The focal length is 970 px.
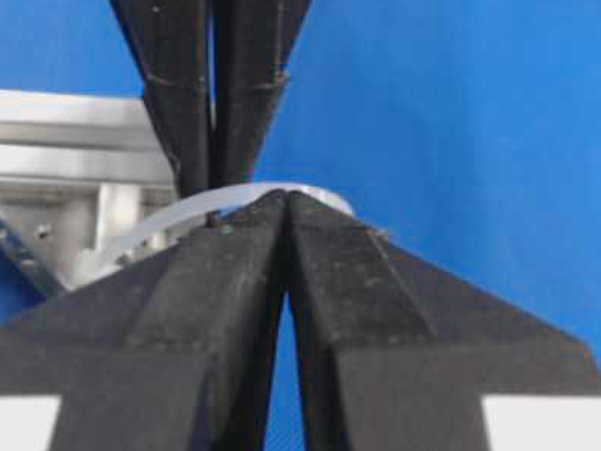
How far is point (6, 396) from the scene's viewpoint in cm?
7.0

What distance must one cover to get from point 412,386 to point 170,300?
29 mm

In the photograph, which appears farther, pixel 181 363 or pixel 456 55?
pixel 456 55

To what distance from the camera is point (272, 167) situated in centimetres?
29.7

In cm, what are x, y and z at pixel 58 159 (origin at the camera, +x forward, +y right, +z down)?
(25.3, -6.3, -1.7)

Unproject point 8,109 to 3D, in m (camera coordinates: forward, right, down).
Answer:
(0.258, -0.078, -0.031)

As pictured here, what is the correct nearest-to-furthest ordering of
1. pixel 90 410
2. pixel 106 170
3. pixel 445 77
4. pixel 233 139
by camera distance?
pixel 90 410, pixel 233 139, pixel 106 170, pixel 445 77

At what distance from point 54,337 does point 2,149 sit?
18.5cm

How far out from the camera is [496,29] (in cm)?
34.6

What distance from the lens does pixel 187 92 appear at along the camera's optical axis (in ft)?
0.654

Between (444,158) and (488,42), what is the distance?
5.8 centimetres

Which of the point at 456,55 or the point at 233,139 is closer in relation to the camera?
the point at 233,139

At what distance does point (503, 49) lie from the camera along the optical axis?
0.341m

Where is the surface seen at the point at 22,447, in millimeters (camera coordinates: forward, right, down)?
(65, -19, 15)

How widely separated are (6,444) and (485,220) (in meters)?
0.247

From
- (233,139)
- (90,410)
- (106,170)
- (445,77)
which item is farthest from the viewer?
(445,77)

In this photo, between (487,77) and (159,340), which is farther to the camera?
(487,77)

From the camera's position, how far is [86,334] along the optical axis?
0.081 m

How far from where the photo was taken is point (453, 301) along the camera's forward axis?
9.0 centimetres

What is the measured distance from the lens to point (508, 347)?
75 millimetres

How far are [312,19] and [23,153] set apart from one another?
0.124m

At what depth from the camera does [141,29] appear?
191 millimetres

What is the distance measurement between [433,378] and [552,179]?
25.3 centimetres
